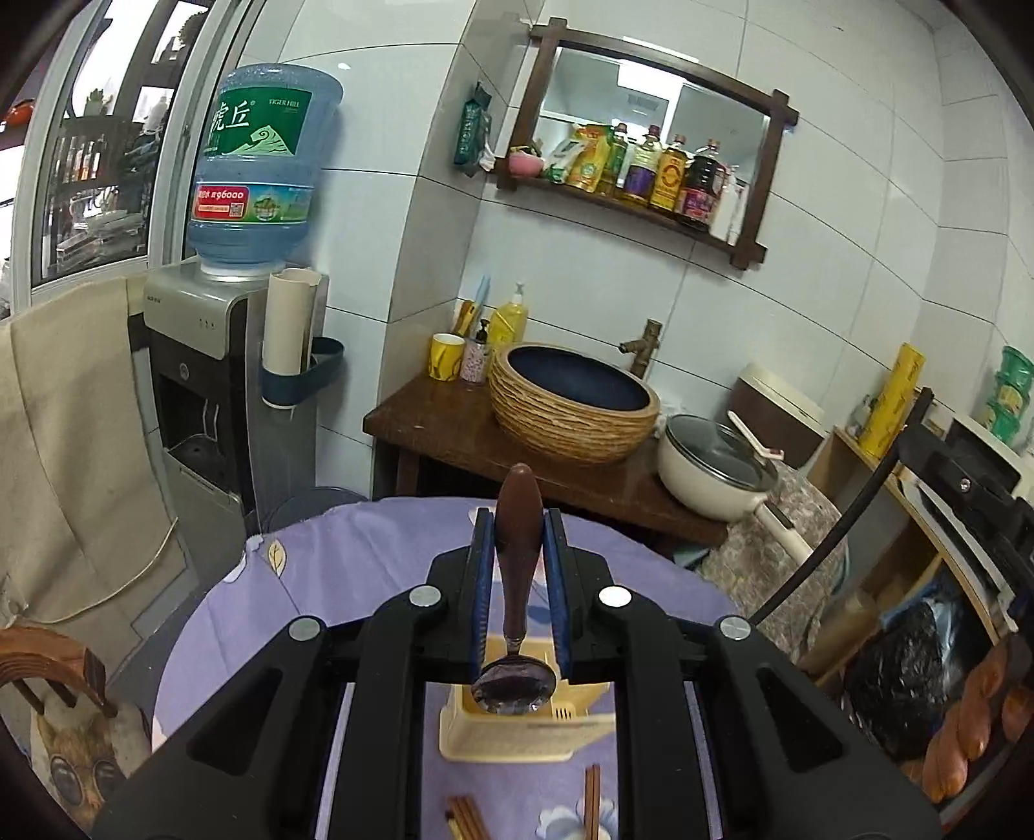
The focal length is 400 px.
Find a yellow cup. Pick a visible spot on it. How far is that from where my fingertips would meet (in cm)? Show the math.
Where the fingertips would meet: pixel (516, 522), depth ≈ 13.1 cm
Yellow cup: pixel (446, 348), depth ≈ 97.9 cm
Ahead = object depth - fingertip depth = 97.9 - 13.1 = 84.8 cm
Right of the fingertips ≈ -17.6 cm
Down from the fingertips ≈ -21.1 cm
Distance = √(ahead² + right² + down²) = √(84.8² + (-17.6)² + (-21.1)²) = 89.1 cm
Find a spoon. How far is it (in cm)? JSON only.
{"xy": [501, 689], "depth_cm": 12.0}
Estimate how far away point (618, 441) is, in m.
0.755
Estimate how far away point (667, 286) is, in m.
0.983
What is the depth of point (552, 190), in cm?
88.0
